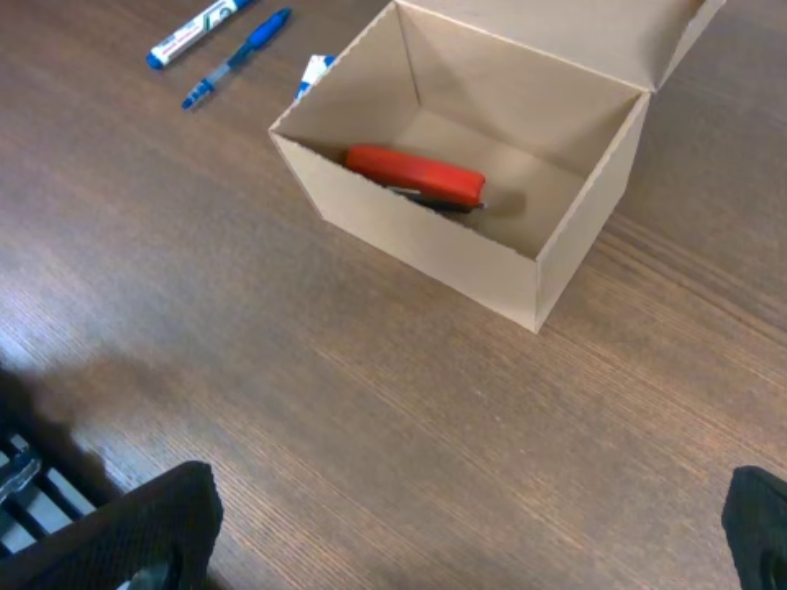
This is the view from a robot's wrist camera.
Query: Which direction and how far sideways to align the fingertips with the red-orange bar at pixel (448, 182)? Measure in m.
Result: Just about 0.020 m to the left.
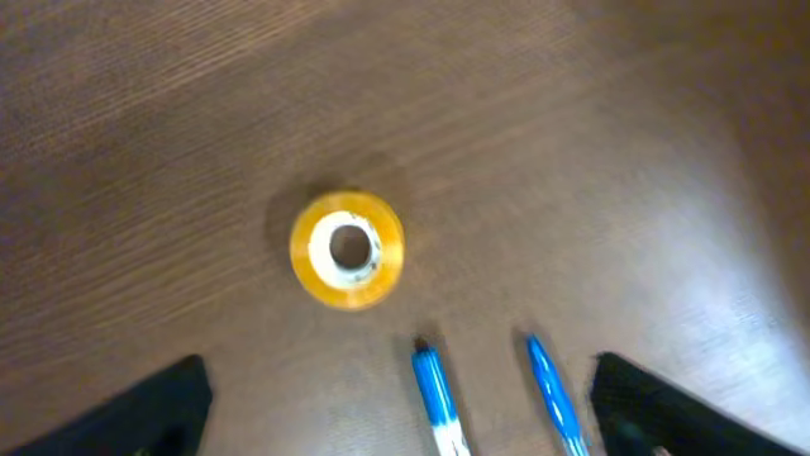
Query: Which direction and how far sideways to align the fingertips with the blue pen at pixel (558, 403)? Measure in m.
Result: Just about 0.080 m to the right.
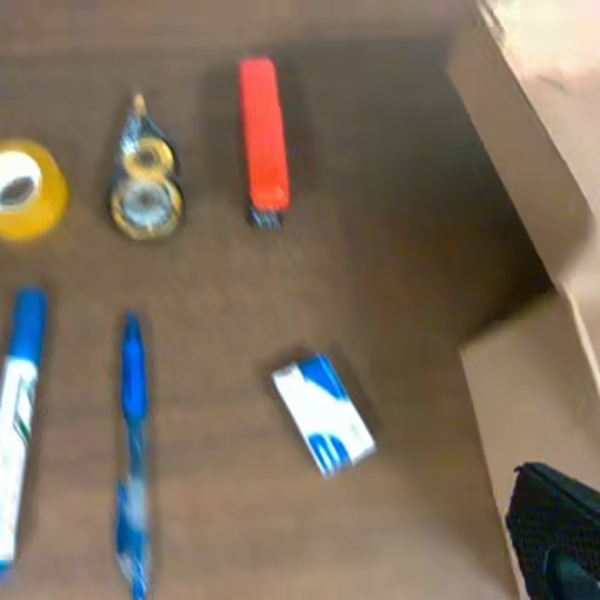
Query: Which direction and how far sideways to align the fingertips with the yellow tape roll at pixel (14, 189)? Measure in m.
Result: Just about 0.141 m to the left.
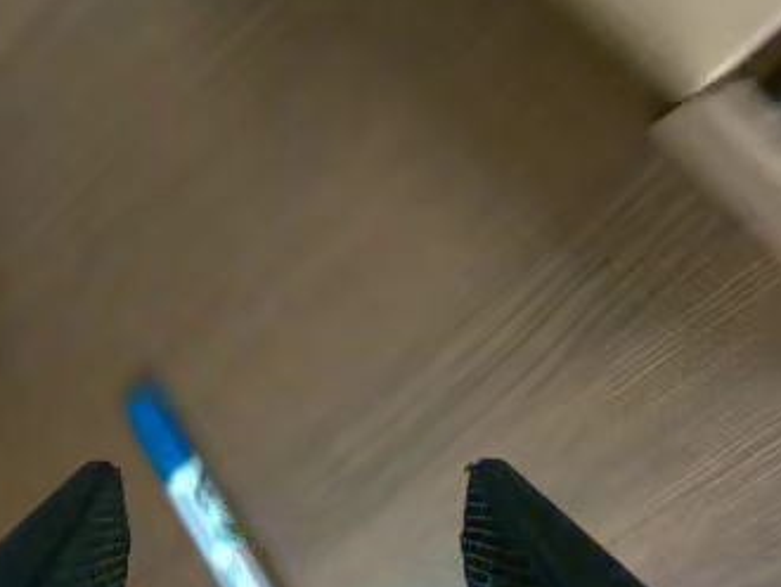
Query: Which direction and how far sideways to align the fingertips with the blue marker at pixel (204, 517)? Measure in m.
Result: Just about 0.044 m to the left.
